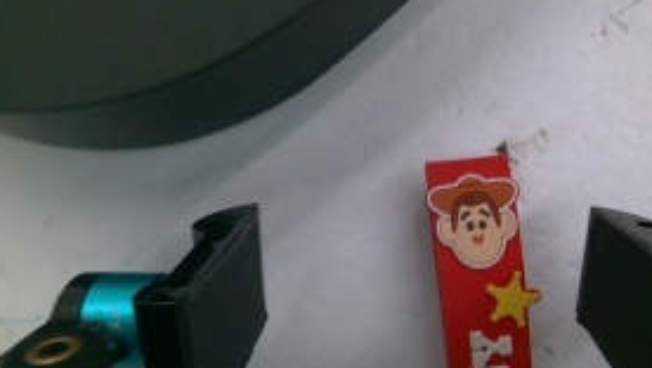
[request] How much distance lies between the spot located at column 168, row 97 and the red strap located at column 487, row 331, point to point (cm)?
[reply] 7.3
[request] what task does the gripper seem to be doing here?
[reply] Lining up to grasp a small item
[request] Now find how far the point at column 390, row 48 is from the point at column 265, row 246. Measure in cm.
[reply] 5.3
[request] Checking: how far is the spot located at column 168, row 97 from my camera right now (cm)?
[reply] 9.5
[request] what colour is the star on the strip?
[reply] The star is yellow.
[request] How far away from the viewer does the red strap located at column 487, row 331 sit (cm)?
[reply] 9.4
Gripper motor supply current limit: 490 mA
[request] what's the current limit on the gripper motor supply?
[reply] The gripper motor supply current limit is 490 mA.
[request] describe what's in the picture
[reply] Two black gripper jaws sit on either side of a red strip with a cartoon cowboy face and a star, on a whitish surface with a dark rounded object at the top left.
